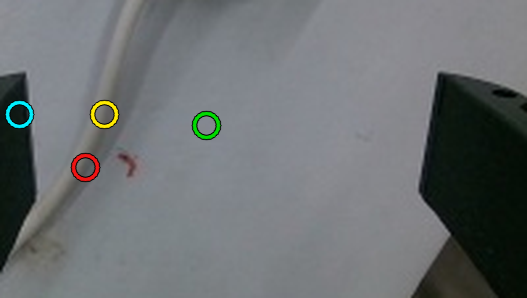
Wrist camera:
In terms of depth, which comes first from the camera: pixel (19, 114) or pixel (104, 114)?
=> pixel (19, 114)
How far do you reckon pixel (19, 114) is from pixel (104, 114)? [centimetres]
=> 11.9
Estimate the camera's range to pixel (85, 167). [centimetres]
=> 23.3
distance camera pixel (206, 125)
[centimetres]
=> 24.1
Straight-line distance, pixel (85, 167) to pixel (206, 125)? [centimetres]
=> 5.4
